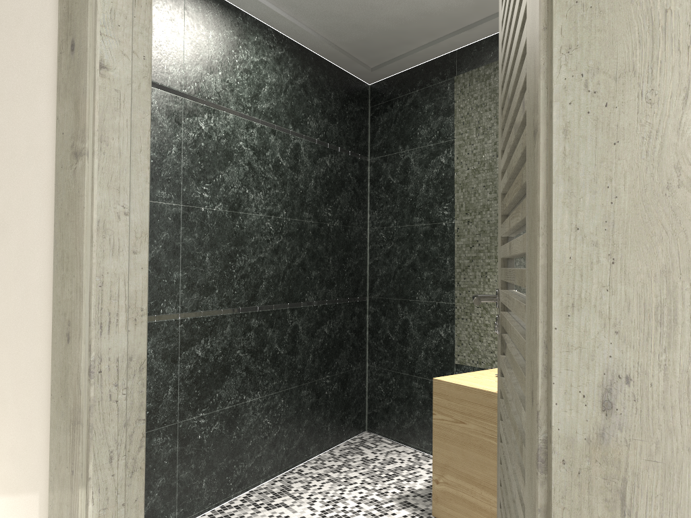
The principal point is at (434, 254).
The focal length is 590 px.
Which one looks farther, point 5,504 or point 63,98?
point 5,504

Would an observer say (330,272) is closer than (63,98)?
No

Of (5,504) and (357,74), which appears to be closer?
(5,504)

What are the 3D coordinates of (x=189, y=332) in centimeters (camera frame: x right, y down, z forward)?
(-126, 40, 304)

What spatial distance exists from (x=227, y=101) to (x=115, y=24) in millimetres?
1936

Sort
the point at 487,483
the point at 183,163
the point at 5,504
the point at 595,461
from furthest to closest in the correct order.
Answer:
the point at 183,163, the point at 487,483, the point at 5,504, the point at 595,461

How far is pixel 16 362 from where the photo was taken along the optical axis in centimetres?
159

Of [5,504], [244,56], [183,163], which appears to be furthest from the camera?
[244,56]

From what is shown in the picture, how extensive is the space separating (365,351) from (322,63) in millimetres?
2207

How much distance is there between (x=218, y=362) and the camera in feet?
10.6

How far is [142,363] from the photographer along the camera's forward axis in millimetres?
1500

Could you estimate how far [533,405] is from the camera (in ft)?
3.10

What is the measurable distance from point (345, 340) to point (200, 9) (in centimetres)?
243

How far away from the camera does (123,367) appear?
144cm

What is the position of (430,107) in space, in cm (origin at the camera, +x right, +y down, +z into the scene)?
(-2, -105, 420)

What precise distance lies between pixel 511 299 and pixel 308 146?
2.94 meters

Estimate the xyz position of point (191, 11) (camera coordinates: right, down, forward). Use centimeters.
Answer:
(-126, -126, 306)

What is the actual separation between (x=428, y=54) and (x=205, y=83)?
1.59m

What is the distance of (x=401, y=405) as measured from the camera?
14.4 feet

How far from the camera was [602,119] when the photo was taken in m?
0.72

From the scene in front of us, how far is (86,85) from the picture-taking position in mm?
1395

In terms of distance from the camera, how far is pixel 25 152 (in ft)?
5.21

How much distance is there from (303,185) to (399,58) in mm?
1163
